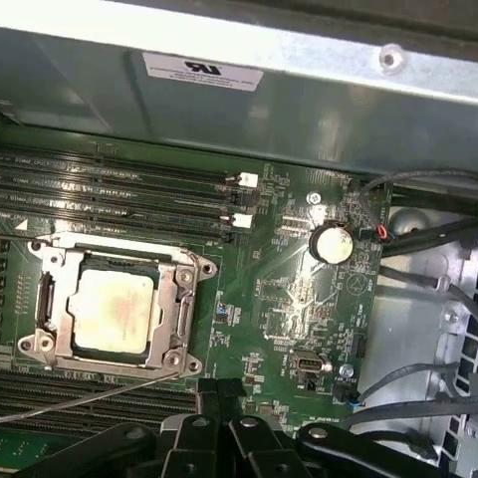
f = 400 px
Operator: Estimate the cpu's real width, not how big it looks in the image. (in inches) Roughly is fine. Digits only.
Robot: 2
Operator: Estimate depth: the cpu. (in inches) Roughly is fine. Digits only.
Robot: 8
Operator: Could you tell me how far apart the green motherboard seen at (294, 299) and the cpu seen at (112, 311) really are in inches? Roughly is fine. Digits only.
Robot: 4
